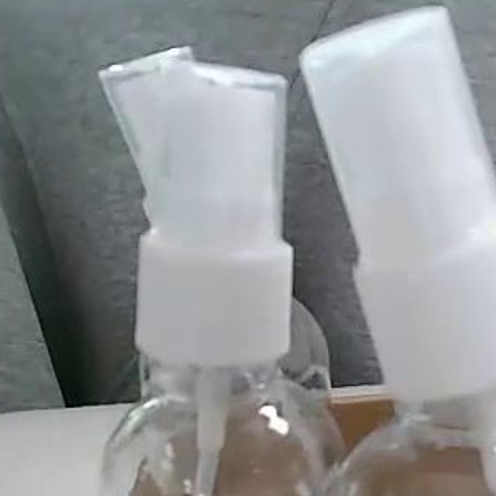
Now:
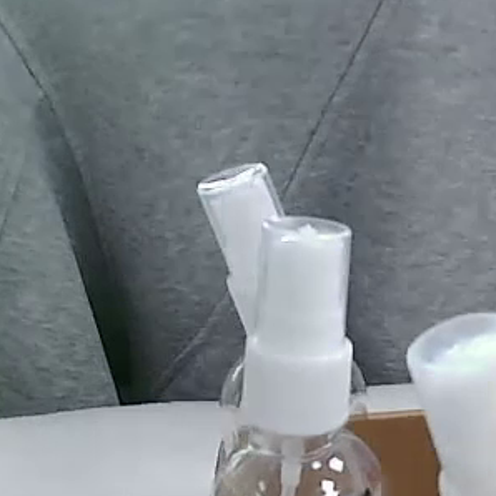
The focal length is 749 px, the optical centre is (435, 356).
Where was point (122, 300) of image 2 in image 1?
[69, 296]
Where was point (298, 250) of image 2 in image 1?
[212, 97]
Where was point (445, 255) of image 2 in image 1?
hidden
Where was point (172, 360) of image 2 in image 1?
[125, 362]
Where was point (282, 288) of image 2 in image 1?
[189, 154]
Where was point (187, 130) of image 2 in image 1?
hidden
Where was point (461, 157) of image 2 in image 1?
hidden
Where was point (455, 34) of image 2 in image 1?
out of view
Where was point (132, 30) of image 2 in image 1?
out of view
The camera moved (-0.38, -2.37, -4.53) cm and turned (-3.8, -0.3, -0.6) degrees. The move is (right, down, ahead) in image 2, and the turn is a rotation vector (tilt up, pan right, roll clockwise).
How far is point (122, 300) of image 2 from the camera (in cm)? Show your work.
In image 1: (69, 296)
Lens distortion: small
Without the rotation = (69, 296) rotated by (3.8, 0.3, 0.6) degrees = (72, 242)
Shift in y = 242 - 300 = -58 px
Pixels from centre = 242 - 356 = -114 px
Depth = (focal length · move down - pixels from centre · move ahead) / shift = (749 · (-2.37) - (-114) · (-4.53)) / (-58) = (-1775.13 - 516.42) / (-58) = -2291.55 / (-58) = 39.5 cm
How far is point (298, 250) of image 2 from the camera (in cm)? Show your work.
In image 1: (212, 97)
Lens distortion: small
Without the rotation = (212, 97) rotated by (3.8, 0.3, 0.6) degrees = (214, 38)
Shift in y = 38 - 250 = -212 px
Pixels from centre = 38 - 356 = -318 px
Depth = (focal length · move down - pixels from centre · move ahead) / shift = (749 · (-2.37) - (-318) · (-4.53)) / (-212) = (-1775.13 - 1440.54) / (-212) = -3215.67 / (-212) = 15.2 cm
